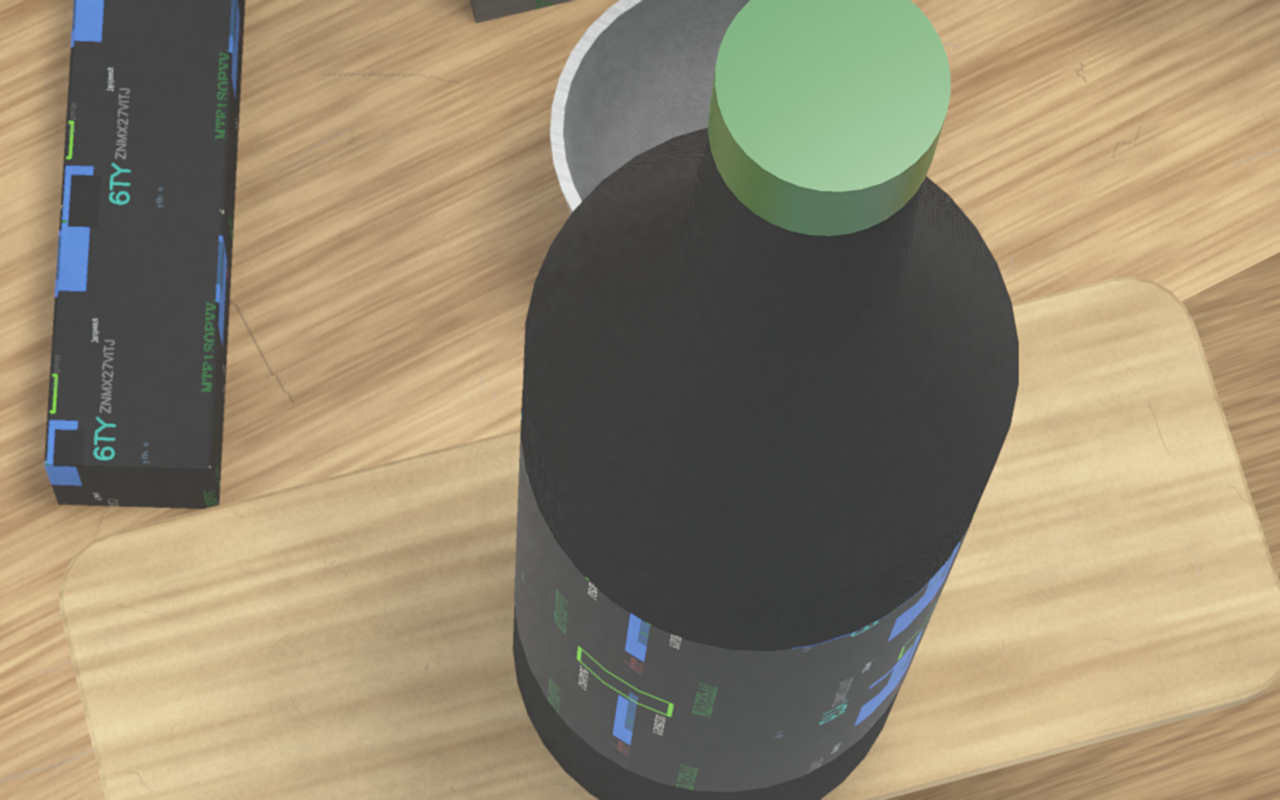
Query: Is the bottle at pixel <757, 420> less than 100 cm from the camera?
Result: yes
Query: Tell which is farther away: the spot at <836, 529> or the spot at <110, 106>.
Result: spot at <110, 106>
Query: Camera-to-spot at <957, 133> range? In centimeters, please. A rough figure will do.
Result: 112
Query: How far does the spot at <1260, 7> lie from the point of view of this shot? In centimeters, please. A rough figure will do.
Result: 113
Query: How far does the bottle at pixel <757, 420> sit from the spot at <259, 389>? In centimeters, please. A rough figure will do.
Result: 49
Query: Depth to the spot at <126, 16>, please. In centimeters, please. A rough figure will do.
Result: 108
Query: From this vantage point, how far off is the spot at <259, 389>? In centimeters, please. A rough figure will do.
Result: 109
